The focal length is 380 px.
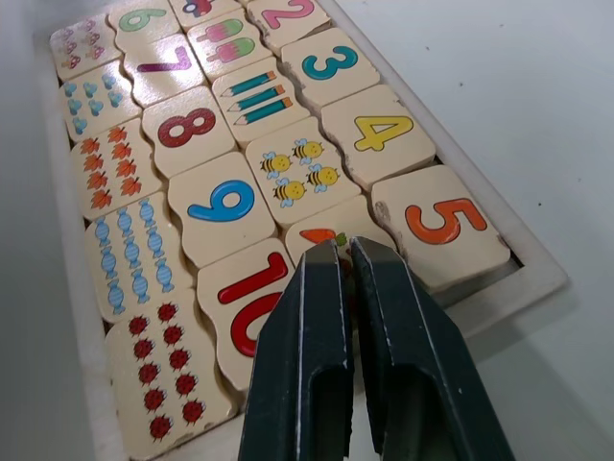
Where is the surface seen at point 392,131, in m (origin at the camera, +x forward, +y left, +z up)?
(0.123, -0.029, 0.032)

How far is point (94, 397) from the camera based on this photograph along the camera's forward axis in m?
0.100

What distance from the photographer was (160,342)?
10.1cm

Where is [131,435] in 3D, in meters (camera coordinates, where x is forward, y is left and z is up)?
(0.093, 0.044, -0.053)

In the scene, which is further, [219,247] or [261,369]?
[219,247]

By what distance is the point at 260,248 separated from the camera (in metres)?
0.110

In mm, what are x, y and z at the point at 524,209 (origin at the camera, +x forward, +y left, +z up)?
(110, -65, 5)

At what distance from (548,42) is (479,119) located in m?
0.047

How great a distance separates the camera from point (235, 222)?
114 mm

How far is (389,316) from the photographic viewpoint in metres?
0.068

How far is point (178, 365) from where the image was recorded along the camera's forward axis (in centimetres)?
9.8

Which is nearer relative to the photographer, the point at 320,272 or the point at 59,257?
the point at 320,272

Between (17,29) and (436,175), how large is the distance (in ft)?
0.692

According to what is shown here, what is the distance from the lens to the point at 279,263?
0.107m

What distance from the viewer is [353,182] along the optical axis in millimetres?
117

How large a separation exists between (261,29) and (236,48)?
14 mm

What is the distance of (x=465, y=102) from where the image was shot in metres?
0.130

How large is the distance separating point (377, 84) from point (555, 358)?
101mm

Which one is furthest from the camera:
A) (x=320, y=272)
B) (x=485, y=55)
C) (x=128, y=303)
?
(x=485, y=55)

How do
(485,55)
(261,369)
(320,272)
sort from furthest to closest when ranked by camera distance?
1. (485,55)
2. (320,272)
3. (261,369)

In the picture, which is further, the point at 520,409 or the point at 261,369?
the point at 520,409

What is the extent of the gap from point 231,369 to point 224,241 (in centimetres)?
3.7

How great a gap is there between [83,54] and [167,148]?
0.076m
